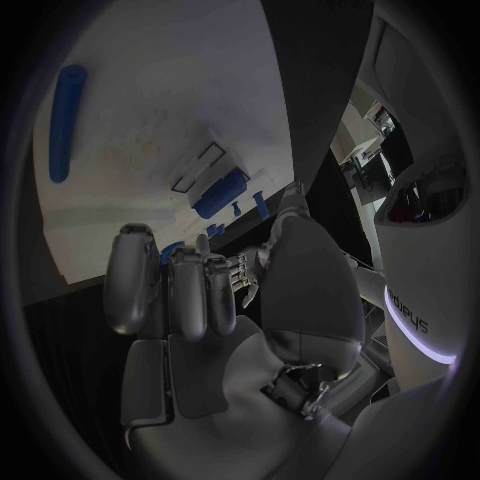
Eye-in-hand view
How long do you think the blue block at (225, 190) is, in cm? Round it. Best guess, 6 centimetres.
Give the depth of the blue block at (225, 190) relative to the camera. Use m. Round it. 0.13 metres.
